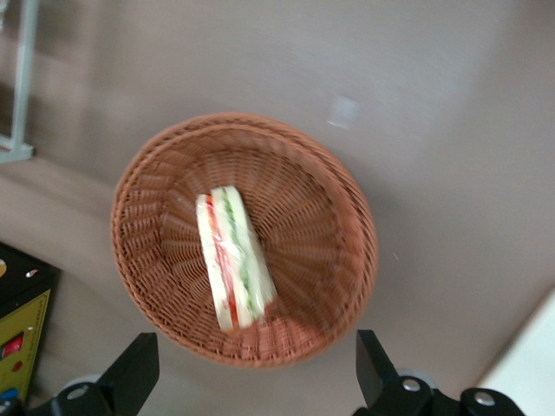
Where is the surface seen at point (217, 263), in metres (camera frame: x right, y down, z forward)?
(-0.062, 0.049, 0.333)

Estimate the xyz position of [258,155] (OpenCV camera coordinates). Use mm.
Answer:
(-24, -64, 375)

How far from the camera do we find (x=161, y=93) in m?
0.387

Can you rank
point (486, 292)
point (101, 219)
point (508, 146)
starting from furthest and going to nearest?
point (101, 219) → point (486, 292) → point (508, 146)

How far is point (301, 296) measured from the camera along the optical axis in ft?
1.357

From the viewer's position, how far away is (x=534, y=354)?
40.4cm

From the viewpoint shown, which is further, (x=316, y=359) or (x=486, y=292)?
(x=316, y=359)

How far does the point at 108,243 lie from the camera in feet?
1.485

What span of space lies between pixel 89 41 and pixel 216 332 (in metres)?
0.377

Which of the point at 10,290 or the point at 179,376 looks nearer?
the point at 10,290

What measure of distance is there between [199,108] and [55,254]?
298mm

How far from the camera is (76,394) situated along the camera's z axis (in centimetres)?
9.2

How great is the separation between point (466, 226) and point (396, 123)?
142 mm

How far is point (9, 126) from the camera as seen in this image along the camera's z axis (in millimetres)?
424

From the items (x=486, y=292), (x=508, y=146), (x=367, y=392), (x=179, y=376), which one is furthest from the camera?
(x=179, y=376)

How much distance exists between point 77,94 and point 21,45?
0.078 m

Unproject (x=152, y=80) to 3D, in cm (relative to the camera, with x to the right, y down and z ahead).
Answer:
(-14.7, -15.3, 38.4)

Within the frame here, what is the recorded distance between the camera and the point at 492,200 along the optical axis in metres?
0.367

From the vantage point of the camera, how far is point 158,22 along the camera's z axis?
0.366 metres

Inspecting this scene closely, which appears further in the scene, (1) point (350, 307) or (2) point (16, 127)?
(2) point (16, 127)

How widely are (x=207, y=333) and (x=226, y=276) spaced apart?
0.457 ft

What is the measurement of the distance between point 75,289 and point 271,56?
0.418 meters

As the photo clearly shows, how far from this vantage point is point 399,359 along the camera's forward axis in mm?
437
